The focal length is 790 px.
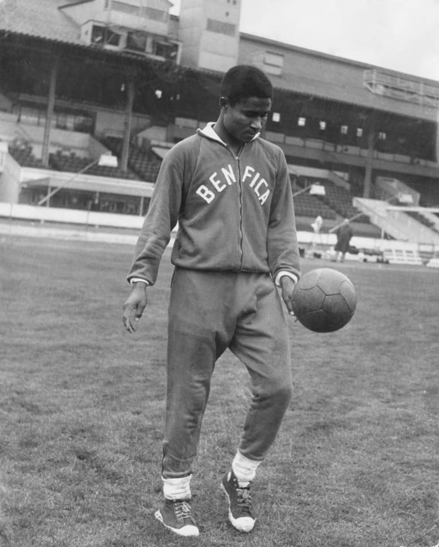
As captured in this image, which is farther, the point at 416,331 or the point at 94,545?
the point at 416,331

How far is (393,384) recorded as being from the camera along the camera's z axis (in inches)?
257

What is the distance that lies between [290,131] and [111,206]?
528 inches

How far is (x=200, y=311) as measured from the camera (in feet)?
10.8

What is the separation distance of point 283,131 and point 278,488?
39.0 metres

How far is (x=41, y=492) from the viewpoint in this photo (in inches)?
142

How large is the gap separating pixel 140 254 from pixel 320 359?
15.1 ft

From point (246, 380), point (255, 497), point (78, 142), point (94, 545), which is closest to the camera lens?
point (94, 545)

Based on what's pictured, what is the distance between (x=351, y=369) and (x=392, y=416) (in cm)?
175

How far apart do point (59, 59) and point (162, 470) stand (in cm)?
3195

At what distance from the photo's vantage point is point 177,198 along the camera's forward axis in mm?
3342

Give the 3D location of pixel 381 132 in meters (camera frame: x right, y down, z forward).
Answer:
(9.04, -7.87, 43.88)

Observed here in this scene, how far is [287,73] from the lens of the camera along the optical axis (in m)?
40.6

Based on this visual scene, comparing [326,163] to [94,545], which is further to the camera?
[326,163]

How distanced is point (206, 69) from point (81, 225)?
10.3m

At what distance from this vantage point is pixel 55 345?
24.5 ft

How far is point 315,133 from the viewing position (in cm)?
4300

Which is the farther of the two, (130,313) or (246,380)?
(246,380)

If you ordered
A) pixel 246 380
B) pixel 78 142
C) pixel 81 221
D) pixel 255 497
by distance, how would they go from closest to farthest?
pixel 255 497 → pixel 246 380 → pixel 81 221 → pixel 78 142

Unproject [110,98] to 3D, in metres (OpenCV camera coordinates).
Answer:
(-5.13, -8.20, 36.84)

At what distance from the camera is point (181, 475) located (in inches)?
132

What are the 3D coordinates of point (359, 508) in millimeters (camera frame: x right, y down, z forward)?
(644, 1081, 3615)

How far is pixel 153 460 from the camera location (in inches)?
164
